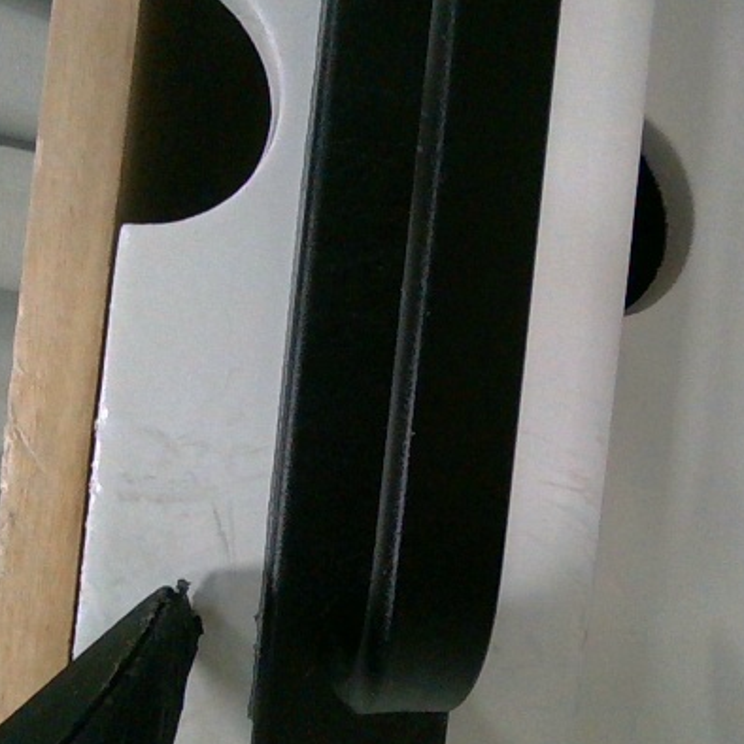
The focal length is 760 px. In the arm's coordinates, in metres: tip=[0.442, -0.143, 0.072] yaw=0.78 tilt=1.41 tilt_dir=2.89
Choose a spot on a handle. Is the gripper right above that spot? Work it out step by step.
Handle: pixel (406, 369)
Where the gripper would land: (471, 573)
Gap right in the picture ≈ 0.018 m, ignoring height (the point only appears left of the landing spot because of the viewpoint)
Gap up in the picture ≈ 0.018 m
Picture right, in the arm's axes = (cos(yaw), sin(yaw)) = (cos(0.78), sin(0.78)) = (0.711, 0.703)
Picture up, in the arm's axes = (-sin(yaw), cos(yaw)) = (-0.703, 0.711)
Move = gap right × picture right + gap up × picture up = 0.018 × (0.711, 0.703) + 0.018 × (-0.703, 0.711) = (0.000, 0.025) m
Goal = tip + move = (0.442, -0.143) + (0.000, 0.025) = (0.442, -0.118) m
Length of the move = √(0.000² + 0.025²) = 0.025 m
Lined up (within 0.02 m)? 0.025 ≥ 0.02, so no
